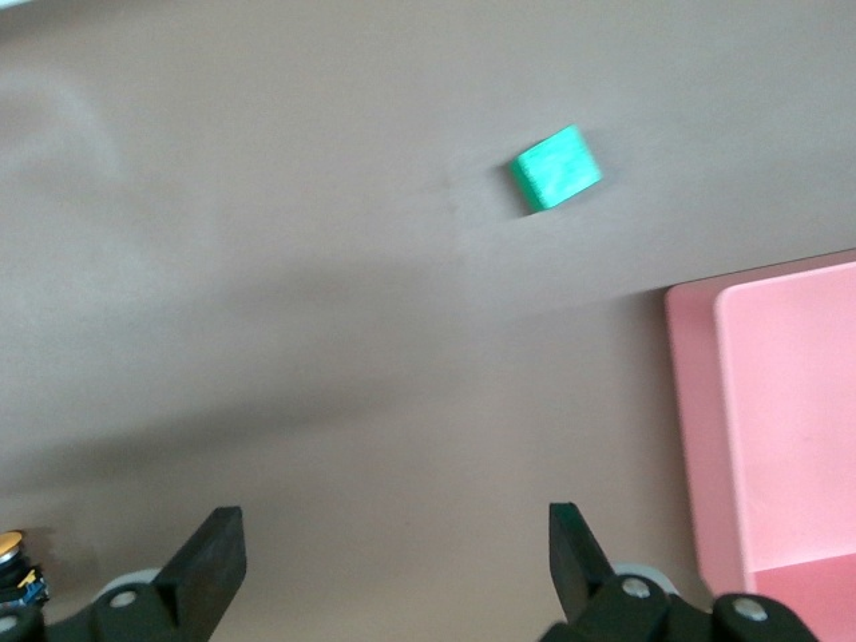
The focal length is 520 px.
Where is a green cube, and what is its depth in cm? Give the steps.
Pixel: (554, 170)
Edge pixels: (522, 189), (589, 150)
Apparent span = √((589 - 522)² + (189 - 150)²) = 78 px
Actual span ≈ 6.0 cm
Depth = focal length · actual span / apparent span = 520 · 6.0 / 78 = 40.0 cm
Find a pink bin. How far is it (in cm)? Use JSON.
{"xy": [763, 337], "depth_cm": 47.7}
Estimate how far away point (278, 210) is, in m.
0.45
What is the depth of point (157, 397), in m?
0.48
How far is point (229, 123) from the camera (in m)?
0.44
